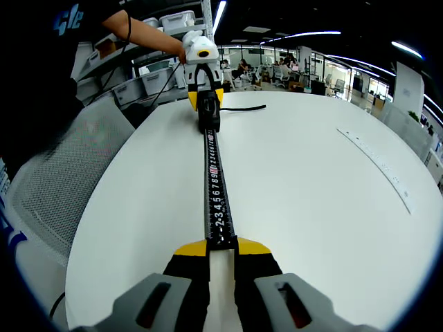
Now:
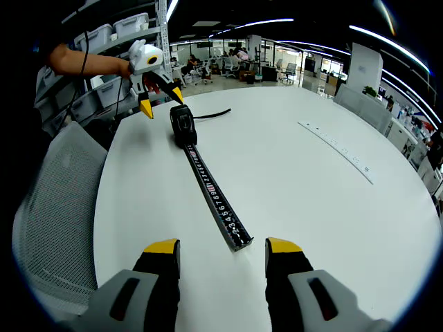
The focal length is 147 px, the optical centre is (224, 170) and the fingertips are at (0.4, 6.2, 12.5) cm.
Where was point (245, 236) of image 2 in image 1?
[229, 233]
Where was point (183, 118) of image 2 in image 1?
[207, 100]
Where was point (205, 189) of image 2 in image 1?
[207, 170]
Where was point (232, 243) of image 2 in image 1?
[209, 236]
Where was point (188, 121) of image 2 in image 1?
[212, 105]
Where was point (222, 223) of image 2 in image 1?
[208, 209]
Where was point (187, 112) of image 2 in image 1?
[213, 96]
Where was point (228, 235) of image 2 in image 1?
[208, 225]
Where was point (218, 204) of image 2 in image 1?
[214, 188]
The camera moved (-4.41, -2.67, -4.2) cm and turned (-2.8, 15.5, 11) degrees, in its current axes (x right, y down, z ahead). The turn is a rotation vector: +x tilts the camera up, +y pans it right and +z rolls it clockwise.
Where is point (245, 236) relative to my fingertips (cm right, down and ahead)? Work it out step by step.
Same point in image 1: (229, 233)
Lens distortion: small
Without the rotation = (229, 233) rotated by (2.8, -15.5, -11) degrees = (201, 227)
Shift in x = 201 − 245 = -44 px
Pixels from centre = 201 − 224 = -23 px
Depth = (focal length × move right − pixels from centre × move ahead) ÷ shift = (147 × (-4.41) − (-23) × (-4.2)) ÷ (-44) = (-648.27 − 96.6) ÷ (-44) = -744.87 ÷ (-44) = 16.9 cm
Right of the camera ≈ 2.7 cm
Down from the camera ≈ 8.2 cm
Offset = (right, down, depth) − fingertips = (2.7, 8.2, 16.9) − (0.4, 6.2, 12.5) = (2.3, 2.0, 4.4) cm
Between the fingers? no
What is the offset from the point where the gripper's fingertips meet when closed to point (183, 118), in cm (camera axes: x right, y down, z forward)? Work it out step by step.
Same point in image 1: (207, 100)
Lens distortion: small
Without the rotation = (207, 100) rotated by (2.8, -15.5, -11) degrees = (148, 94)
Shift in x = 148 − 183 = -35 px
Pixels from centre = 148 − 224 = -76 px
Depth = (focal length × move right − pixels from centre × move ahead) ÷ shift = (147 × (-4.41) − (-76) × (-4.2)) ÷ (-35) = (-648.27 − 319.2) ÷ (-35) = -967.47 ÷ (-35) = 27.6 cm
Right of the camera ≈ -8.2 cm
Down from the camera ≈ -10.6 cm
Offset = (right, down, depth) − fingertips = (-8.2, -10.6, 27.6) − (0.4, 6.2, 12.5) = (-8.6, -16.8, 15.1) cm
Between the fingers? no
